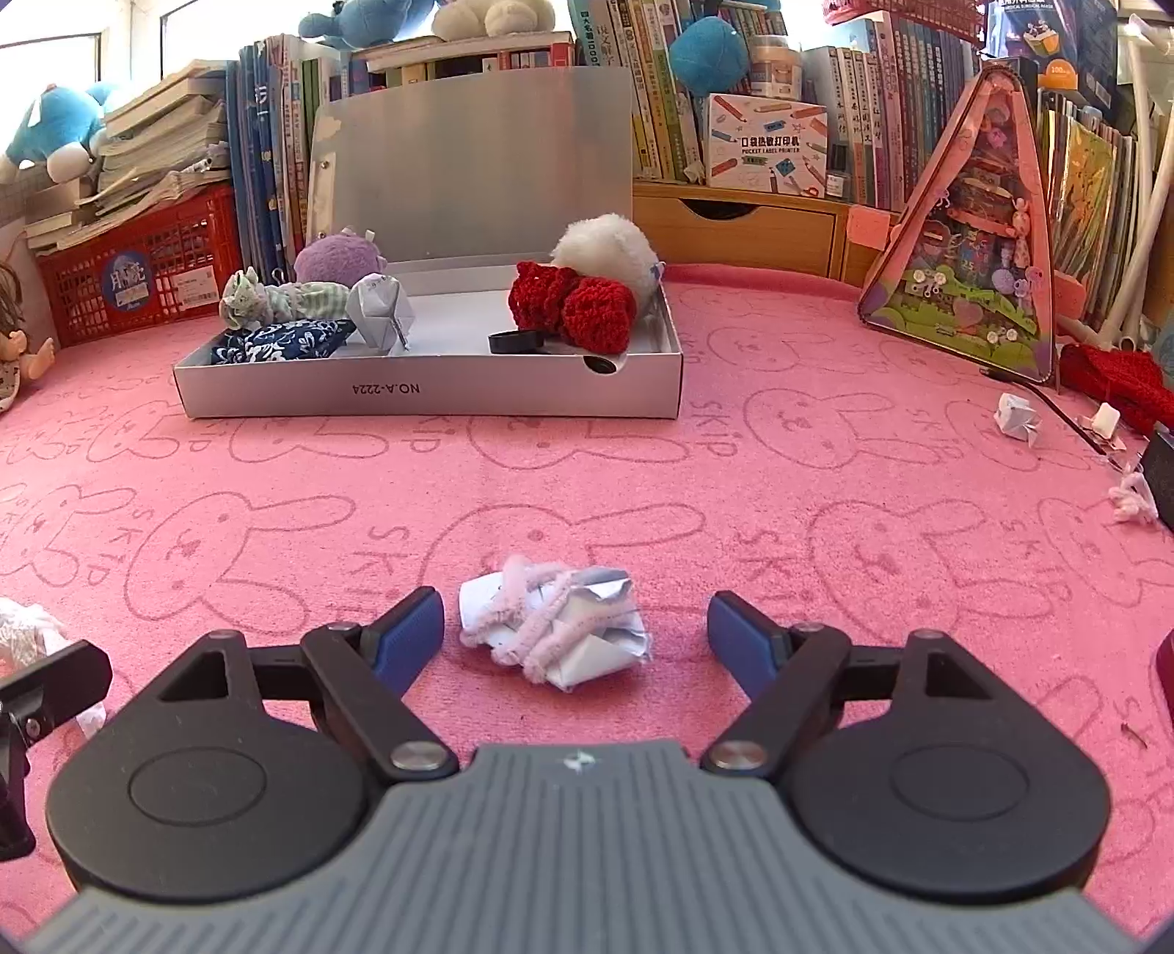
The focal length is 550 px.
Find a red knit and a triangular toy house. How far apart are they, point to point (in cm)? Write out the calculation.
Red knit: at (601, 310), depth ≈ 30.4 cm
Triangular toy house: at (960, 279), depth ≈ 33.8 cm
Difference across the image ≈ 29.5 cm
Depth difference = 33.8 - 30.4 = 3.4 cm
Total distance = √(difference across the image² + depth difference²) = √(29.5² + 3.4²) = 29.7 cm
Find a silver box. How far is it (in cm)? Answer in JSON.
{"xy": [499, 160], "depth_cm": 43.5}
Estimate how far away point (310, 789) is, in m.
0.046
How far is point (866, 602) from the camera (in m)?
0.166
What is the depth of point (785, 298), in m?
0.450
